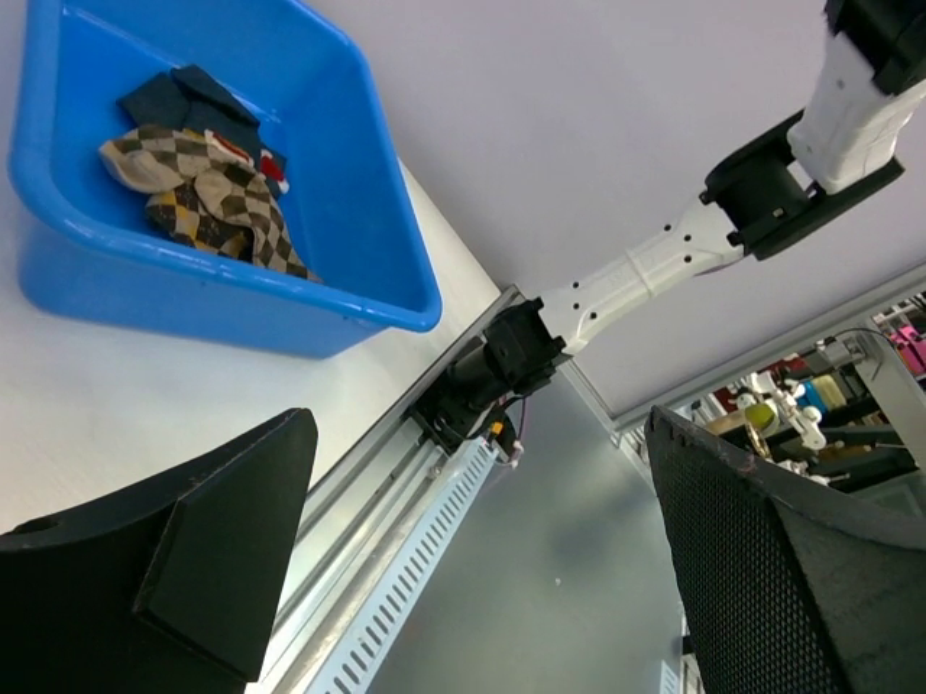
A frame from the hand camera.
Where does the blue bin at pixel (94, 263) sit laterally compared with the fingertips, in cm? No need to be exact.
Left by 22 cm
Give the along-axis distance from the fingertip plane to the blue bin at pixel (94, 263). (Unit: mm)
160 mm
